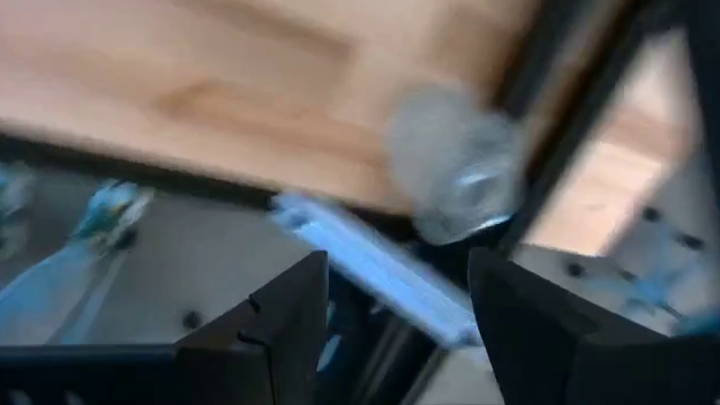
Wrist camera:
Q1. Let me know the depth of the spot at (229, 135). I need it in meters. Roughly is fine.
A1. Around 0.21 meters.

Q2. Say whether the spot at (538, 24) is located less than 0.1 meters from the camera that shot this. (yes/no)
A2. No.

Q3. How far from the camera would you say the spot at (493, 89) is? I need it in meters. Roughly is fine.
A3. Roughly 0.23 meters.

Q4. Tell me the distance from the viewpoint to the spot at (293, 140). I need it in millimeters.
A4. It's roughly 220 millimeters from the lens.

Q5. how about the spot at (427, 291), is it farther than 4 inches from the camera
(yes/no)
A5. Yes.

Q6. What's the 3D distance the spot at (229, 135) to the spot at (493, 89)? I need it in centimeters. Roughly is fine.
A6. Straight line: 16 centimeters.

